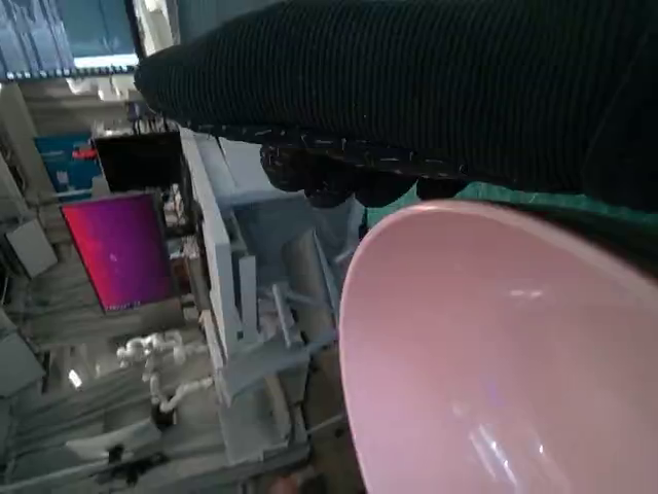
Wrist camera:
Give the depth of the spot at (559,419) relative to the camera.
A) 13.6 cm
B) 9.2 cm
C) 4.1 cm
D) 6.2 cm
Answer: A)
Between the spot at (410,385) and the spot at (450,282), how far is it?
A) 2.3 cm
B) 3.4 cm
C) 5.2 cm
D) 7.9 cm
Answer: C)
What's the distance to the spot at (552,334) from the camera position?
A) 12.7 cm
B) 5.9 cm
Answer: A)
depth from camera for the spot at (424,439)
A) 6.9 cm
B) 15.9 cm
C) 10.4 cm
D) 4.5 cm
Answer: B)
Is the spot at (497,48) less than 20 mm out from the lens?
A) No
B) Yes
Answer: A)
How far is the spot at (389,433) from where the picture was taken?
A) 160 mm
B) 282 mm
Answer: A)
